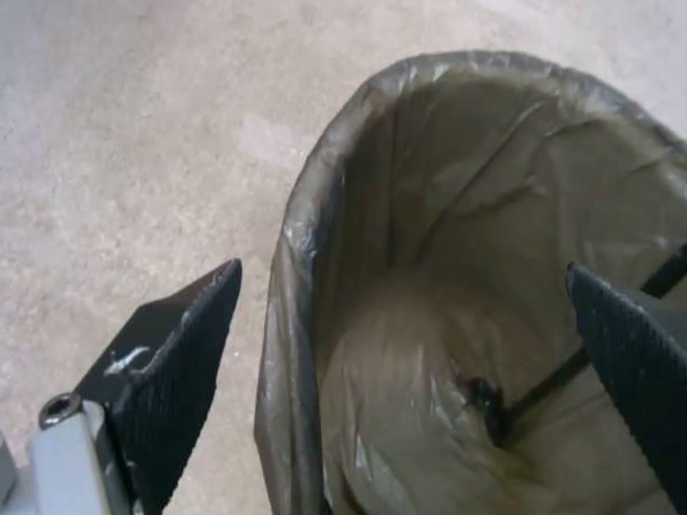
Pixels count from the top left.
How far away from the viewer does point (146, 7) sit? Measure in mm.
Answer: The camera is 478 mm from point (146, 7).
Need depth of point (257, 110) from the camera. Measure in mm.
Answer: Somewhere near 453 mm.
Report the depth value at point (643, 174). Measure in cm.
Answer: The camera is 20.6 cm from point (643, 174).
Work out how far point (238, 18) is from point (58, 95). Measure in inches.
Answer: Roughly 8.3 in in a straight line.
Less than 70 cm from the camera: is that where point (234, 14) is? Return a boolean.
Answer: true
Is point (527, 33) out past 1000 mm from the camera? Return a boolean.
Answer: false
